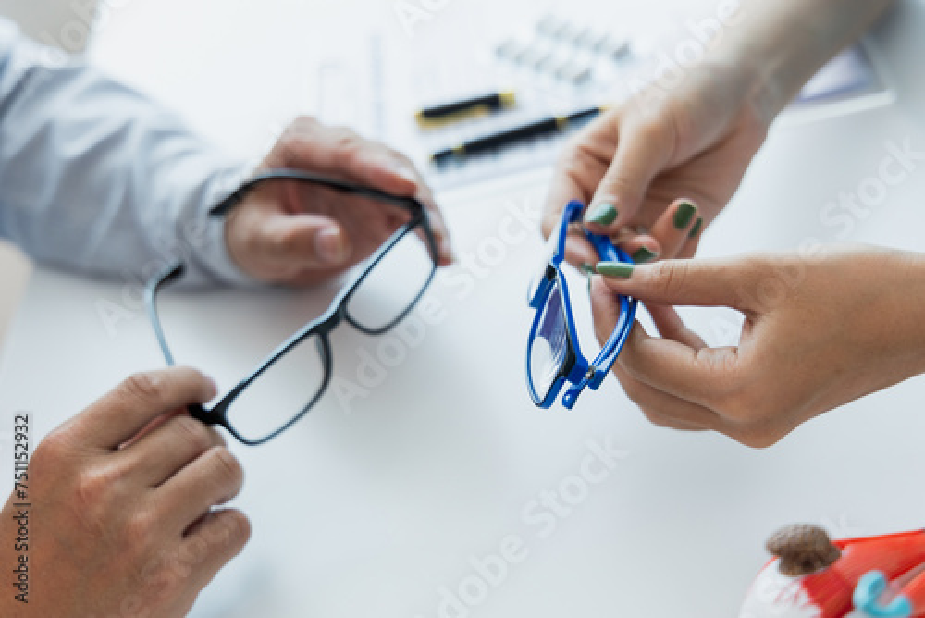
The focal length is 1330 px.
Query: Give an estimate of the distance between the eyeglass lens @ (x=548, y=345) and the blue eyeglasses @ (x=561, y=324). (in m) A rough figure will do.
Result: About 0.02 meters
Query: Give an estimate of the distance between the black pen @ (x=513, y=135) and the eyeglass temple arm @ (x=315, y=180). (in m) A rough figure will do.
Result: About 0.13 meters
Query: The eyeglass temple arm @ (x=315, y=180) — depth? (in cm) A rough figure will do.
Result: About 68 centimeters
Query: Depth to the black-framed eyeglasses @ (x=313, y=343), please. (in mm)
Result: About 672 millimeters
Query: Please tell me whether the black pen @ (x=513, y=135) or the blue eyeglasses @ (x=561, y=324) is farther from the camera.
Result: The black pen
